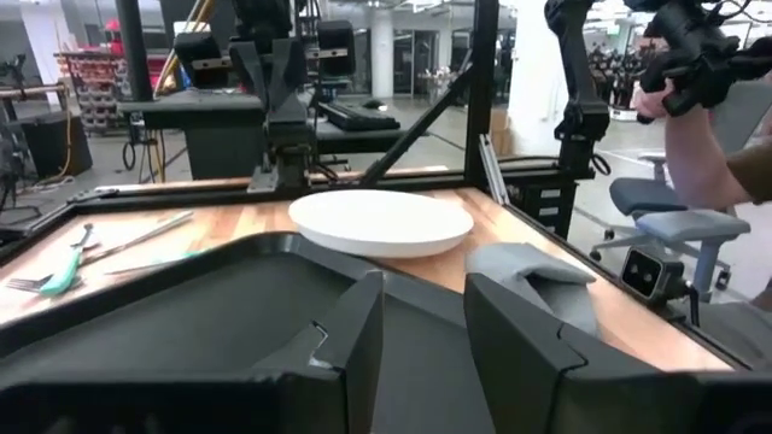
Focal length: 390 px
### how far ahead along the gripper direction is the tray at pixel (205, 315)
25.2 cm

### Tell me how to nudge the arm so it's aiming right at the tray.
20.4 cm to the left; 17.7 cm down

